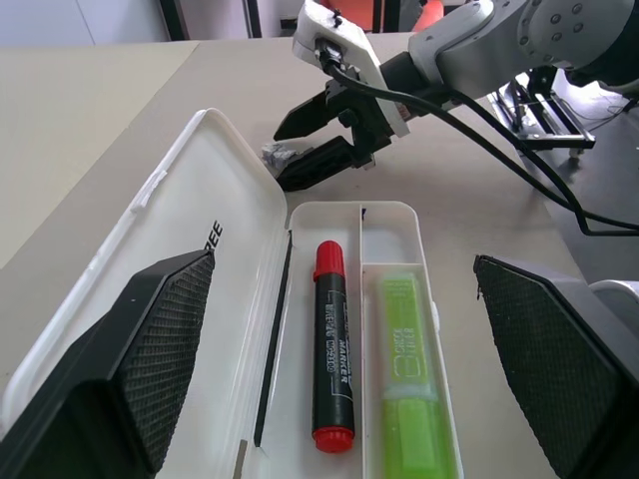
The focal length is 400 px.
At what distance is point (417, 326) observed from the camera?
204 millimetres

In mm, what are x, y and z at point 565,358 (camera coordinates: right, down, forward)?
(42, 20, 66)

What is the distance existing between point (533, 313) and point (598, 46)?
24.0cm

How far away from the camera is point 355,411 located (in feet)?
0.595

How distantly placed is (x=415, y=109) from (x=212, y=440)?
235 millimetres

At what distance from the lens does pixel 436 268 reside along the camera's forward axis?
24.6cm

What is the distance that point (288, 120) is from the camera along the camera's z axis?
34.0 centimetres

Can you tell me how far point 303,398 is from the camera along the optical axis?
7.31 inches

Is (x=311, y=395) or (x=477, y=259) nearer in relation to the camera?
(x=477, y=259)

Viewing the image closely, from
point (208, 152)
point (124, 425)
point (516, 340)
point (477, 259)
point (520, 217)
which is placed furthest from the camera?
point (520, 217)

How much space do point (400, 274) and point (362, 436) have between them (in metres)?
0.094

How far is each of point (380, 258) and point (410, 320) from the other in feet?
0.178

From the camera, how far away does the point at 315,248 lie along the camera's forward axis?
26.0 cm

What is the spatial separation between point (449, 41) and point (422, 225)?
12.1cm

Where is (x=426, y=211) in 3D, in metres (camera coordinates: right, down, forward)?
(0.079, -0.023, 0.288)

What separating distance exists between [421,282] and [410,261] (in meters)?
0.025

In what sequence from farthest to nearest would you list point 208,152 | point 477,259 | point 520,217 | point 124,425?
1. point 520,217
2. point 208,152
3. point 477,259
4. point 124,425

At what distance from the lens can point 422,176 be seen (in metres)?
0.321

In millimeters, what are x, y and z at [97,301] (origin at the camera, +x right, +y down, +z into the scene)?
(-71, 19, 126)

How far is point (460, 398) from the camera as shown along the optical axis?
0.606 feet

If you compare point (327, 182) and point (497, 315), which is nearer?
point (497, 315)

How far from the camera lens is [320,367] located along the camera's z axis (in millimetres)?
185

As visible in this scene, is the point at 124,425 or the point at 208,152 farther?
the point at 208,152
